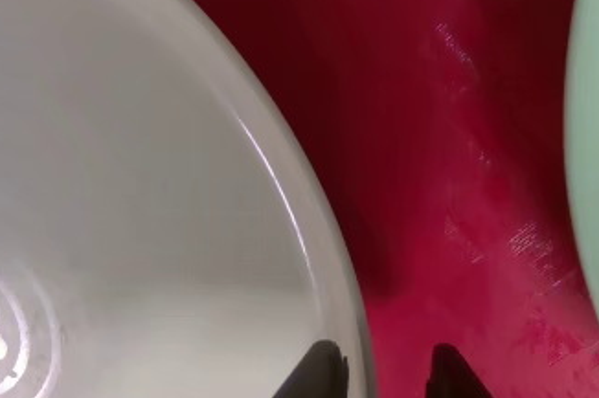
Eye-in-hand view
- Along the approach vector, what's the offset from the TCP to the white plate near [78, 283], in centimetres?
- 2.4 centimetres
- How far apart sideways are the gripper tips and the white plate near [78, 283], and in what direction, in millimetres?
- left 60 millimetres
